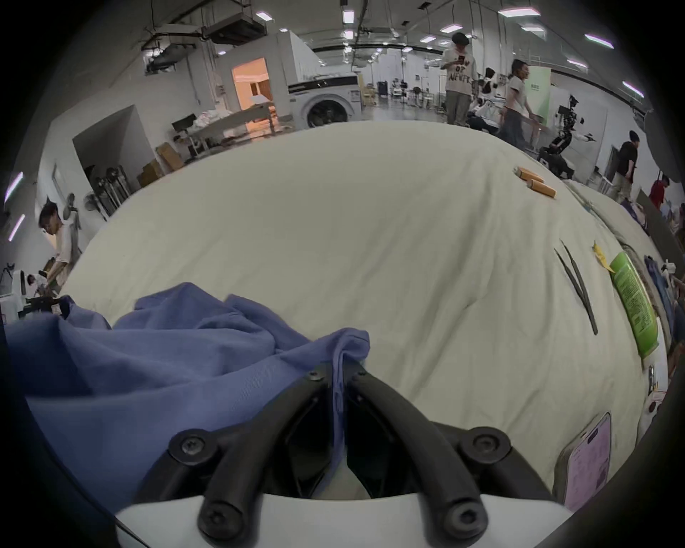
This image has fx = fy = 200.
Which has the larger distance to the camera, the point at (200, 152) or the point at (339, 103)?
point at (200, 152)

i need the depth for the point at (244, 216)
Give it in feet. Digits only.
0.8

How far is the point at (489, 289) from the point at (309, 105)? Give it in feet. Digits only.
6.1

At what distance from the camera does the point at (478, 128) appear? Give it in feet. Digits only.
9.0

Which is the far one, the point at (348, 112) or the point at (489, 289)?
point at (348, 112)

Based on this photo, what's the distance between the point at (478, 128) and the point at (339, 103)? Give it in feet. Digits only.
11.3

